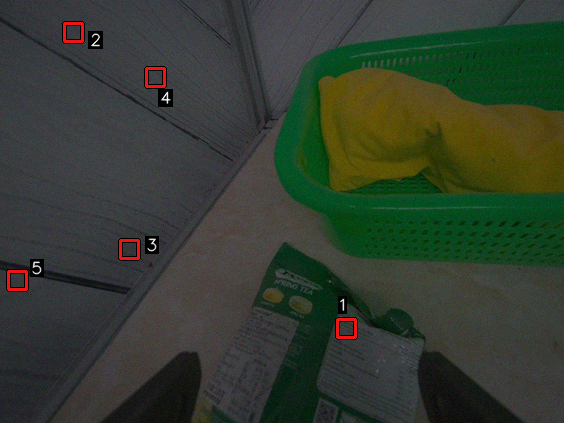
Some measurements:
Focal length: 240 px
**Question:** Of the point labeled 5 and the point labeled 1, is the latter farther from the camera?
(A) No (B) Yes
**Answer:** A

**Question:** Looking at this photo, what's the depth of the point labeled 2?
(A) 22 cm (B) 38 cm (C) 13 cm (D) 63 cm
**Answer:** A

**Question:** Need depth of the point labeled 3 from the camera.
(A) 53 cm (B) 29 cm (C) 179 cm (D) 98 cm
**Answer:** B

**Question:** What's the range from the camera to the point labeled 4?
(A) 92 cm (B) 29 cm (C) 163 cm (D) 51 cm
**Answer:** B

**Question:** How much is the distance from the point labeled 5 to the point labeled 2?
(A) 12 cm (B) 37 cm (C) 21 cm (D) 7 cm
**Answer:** C

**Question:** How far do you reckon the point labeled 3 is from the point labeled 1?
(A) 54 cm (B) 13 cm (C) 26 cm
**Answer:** C

